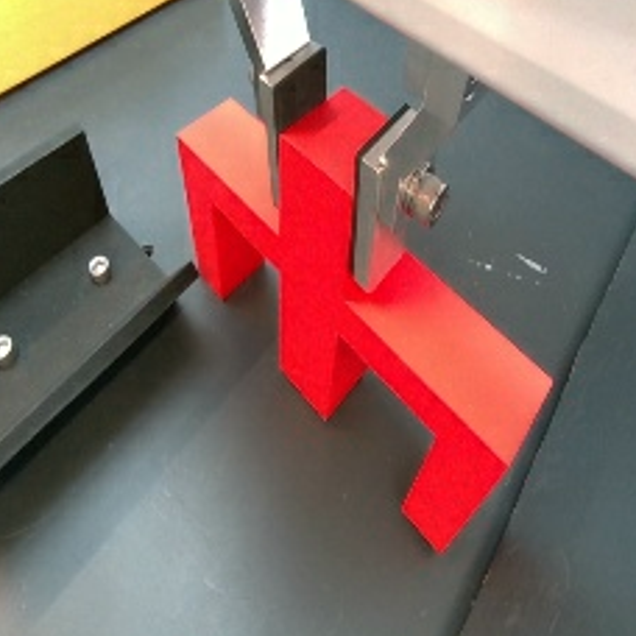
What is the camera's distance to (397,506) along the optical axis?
18.9cm

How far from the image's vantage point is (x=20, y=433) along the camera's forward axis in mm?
150

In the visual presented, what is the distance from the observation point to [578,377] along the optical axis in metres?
0.21

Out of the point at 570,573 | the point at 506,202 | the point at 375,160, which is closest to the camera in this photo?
the point at 375,160

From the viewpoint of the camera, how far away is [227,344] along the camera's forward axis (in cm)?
21.7

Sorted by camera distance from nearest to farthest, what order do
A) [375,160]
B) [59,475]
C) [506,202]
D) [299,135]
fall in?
1. [375,160]
2. [299,135]
3. [59,475]
4. [506,202]

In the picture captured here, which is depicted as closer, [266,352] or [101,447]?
[101,447]

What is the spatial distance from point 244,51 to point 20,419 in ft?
0.85

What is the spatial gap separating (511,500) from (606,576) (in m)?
0.05

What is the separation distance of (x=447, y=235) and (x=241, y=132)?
0.14m

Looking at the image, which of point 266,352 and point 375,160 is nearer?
point 375,160

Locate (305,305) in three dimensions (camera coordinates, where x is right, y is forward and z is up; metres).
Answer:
(-0.005, 0.166, 0.004)

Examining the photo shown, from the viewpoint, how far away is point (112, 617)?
0.16m

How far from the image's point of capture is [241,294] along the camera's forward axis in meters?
0.23

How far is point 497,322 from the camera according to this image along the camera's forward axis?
23.8 cm

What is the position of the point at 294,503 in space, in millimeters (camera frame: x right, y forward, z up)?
(-10, 185, -59)

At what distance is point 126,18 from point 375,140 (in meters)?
0.30

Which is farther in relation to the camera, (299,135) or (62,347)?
(62,347)

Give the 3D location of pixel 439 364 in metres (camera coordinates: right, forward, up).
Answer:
(0.038, 0.136, -0.011)

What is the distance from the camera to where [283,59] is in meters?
0.13

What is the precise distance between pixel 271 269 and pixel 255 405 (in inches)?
2.49

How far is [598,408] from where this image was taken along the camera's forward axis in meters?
0.19

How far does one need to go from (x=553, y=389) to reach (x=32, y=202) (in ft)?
0.86
